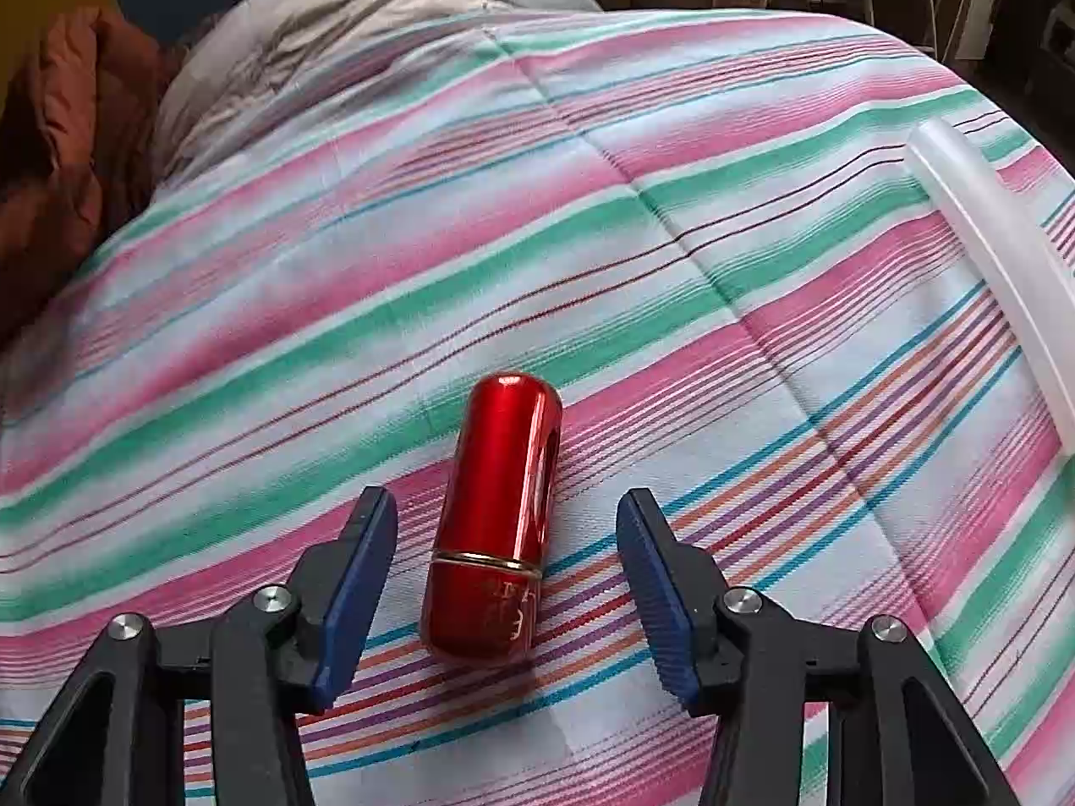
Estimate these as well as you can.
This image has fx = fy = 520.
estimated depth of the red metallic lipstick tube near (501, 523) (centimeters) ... 11.2
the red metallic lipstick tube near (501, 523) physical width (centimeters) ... 2.5
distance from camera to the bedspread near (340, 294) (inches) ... 7.1
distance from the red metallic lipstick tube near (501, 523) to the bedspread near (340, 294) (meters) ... 0.108
